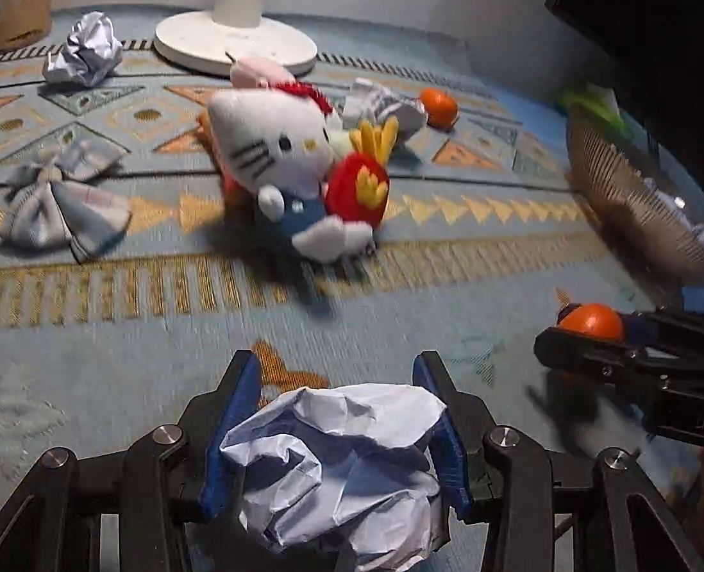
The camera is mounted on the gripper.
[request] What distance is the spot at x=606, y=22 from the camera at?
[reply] Approx. 0.398 meters.
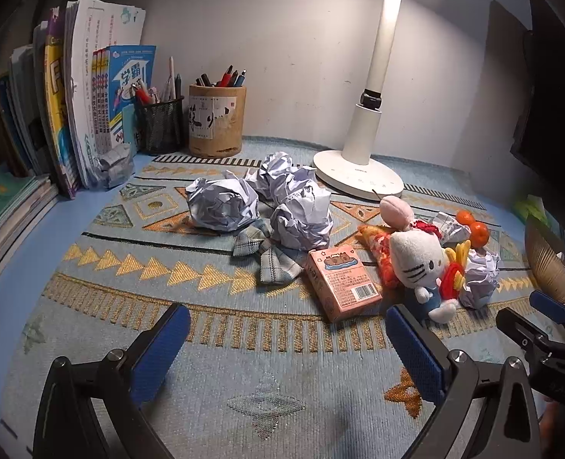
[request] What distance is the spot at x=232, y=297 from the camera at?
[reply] Approx. 0.171 meters.
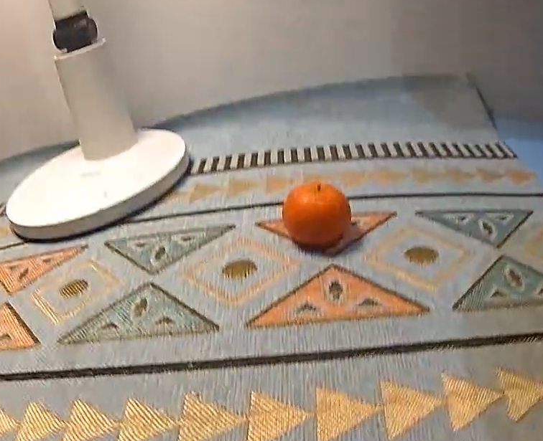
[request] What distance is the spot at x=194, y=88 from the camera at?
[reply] Approx. 0.419 meters.
